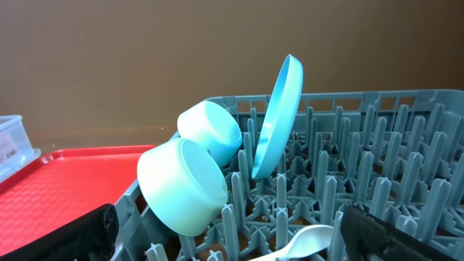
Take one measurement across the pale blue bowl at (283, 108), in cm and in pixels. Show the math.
Physical size ≈ 15.2 cm
Edge pixels: (261, 178), (297, 59)
Size in the image = √((297 − 261)² + (178 − 59)²) = 124 px
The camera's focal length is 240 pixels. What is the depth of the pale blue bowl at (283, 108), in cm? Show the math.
Distance from the camera = focal length × physical size / size in the image = 240 × 15.2 / 124 = 29.4 cm
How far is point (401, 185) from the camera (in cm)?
31.1
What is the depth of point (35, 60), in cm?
62.7
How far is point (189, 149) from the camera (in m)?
0.28
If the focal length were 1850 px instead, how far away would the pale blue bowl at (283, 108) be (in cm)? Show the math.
Distance from the camera = focal length × physical size / size in the image = 1850 × 15.2 / 124 = 226.8 cm
